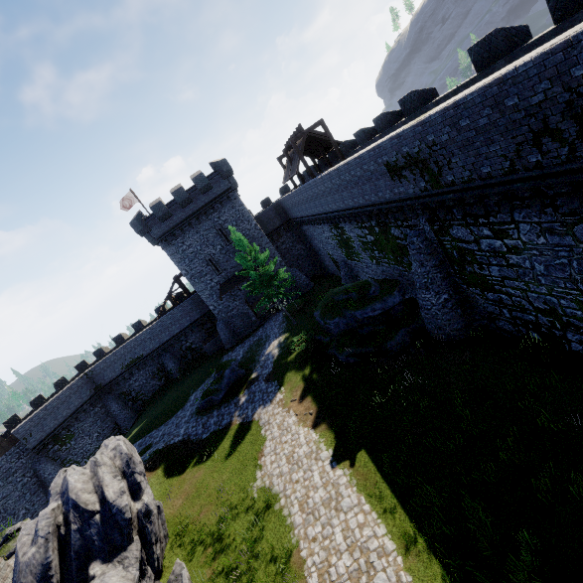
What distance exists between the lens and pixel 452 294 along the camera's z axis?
620 inches

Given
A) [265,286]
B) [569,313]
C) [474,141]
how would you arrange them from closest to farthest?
[474,141]
[569,313]
[265,286]

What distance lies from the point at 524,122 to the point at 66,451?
1792 inches

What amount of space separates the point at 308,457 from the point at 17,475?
110 feet

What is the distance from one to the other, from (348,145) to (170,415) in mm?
27734

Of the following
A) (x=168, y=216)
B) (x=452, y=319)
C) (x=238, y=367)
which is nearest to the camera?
(x=452, y=319)

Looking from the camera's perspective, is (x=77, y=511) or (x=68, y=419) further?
(x=68, y=419)

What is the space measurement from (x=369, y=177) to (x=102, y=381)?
3816 cm

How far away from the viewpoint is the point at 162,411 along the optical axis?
31.2 meters

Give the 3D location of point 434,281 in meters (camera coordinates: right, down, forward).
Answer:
(7.00, -0.52, 15.75)

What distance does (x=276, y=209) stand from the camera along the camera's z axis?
123 ft

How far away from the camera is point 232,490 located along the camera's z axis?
1615 cm

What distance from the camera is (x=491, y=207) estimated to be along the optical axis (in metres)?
10.8

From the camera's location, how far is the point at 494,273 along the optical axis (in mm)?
12826

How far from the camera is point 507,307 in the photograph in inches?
531

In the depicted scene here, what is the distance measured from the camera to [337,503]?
40.8 ft

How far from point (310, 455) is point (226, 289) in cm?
2289

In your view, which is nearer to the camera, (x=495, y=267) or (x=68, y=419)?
(x=495, y=267)

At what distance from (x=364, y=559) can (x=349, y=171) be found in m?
16.3

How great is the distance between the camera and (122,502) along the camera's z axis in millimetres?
12311

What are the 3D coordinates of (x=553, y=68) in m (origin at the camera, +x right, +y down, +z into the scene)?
(5.23, -4.48, 6.40)

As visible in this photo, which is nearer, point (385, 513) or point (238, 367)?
point (385, 513)

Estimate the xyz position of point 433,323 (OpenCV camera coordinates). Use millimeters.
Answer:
(7363, 1623, 16712)
